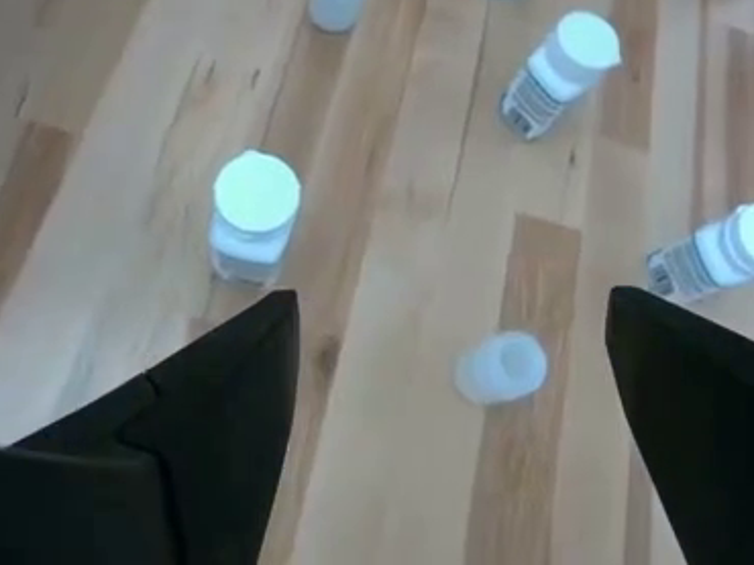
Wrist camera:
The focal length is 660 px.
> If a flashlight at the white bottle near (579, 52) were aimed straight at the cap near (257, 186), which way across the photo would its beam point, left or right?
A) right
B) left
B)
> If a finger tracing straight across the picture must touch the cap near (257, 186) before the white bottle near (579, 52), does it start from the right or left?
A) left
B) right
A)
